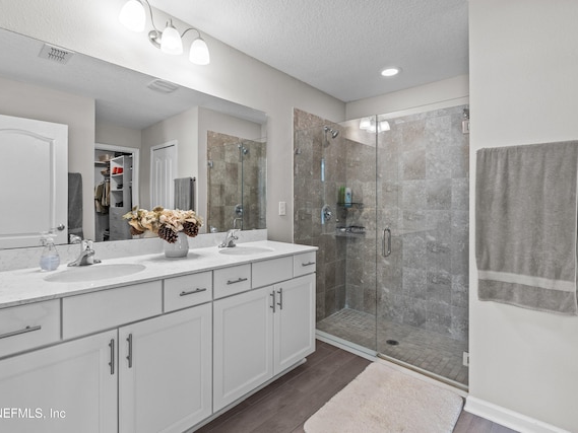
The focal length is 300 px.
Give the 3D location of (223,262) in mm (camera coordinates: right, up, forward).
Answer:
(-361, -253, 1666)

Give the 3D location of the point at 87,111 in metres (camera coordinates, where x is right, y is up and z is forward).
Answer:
(-1.12, 0.59, 1.64)

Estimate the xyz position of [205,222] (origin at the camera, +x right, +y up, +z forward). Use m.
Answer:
(-0.62, -0.04, 2.22)

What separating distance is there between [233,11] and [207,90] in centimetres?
53

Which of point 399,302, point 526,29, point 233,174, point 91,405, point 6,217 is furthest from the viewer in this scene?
point 399,302

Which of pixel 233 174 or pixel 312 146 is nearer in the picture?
pixel 233 174

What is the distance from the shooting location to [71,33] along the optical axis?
60.8 inches

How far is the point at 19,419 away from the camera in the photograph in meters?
1.01

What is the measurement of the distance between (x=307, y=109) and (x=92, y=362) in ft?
8.82

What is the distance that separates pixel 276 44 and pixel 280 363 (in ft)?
7.56

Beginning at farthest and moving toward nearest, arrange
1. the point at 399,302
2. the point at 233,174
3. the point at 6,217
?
the point at 399,302
the point at 233,174
the point at 6,217

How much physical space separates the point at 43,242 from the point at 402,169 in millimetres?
2662

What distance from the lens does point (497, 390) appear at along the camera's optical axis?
5.85ft

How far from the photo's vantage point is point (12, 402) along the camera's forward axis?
1.00 m

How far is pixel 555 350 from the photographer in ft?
5.30

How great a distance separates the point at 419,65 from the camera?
2.66 meters

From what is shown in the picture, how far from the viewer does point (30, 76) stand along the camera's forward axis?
4.74 feet

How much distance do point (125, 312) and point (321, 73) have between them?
8.26 ft

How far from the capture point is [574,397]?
1575mm

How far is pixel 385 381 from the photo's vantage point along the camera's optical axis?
6.96ft

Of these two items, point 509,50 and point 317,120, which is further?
point 317,120

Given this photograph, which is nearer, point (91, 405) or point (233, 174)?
point (91, 405)

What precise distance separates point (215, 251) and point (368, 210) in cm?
165
